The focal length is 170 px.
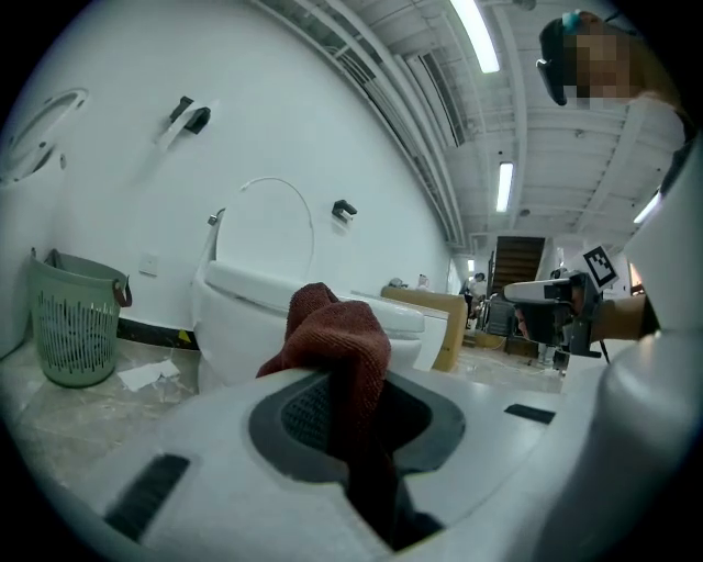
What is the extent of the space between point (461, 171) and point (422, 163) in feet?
2.75

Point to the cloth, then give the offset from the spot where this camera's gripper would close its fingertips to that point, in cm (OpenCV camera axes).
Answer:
[335, 352], offset (-1.7, -1.4, -2.6)

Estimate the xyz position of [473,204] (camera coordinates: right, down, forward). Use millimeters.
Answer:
(2585, -1585, 2877)

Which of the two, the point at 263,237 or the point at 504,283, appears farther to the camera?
the point at 504,283

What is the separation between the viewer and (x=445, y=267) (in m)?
4.23

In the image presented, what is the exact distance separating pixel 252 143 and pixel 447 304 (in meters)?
1.81

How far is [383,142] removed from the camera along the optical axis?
165.5 cm

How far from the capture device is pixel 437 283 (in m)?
3.71

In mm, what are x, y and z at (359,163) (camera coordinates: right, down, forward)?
(75, -1099, 1376)

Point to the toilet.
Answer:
(236, 313)

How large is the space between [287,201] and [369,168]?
1.27m

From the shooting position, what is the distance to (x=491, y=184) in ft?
6.93

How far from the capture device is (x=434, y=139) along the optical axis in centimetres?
161.2

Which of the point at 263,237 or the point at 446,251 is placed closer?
the point at 263,237

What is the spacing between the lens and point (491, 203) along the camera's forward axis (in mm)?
2511

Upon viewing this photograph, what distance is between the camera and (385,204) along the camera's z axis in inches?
68.28

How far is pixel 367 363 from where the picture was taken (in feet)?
0.27

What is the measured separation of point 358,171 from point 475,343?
12.287 feet

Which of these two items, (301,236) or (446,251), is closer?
(301,236)
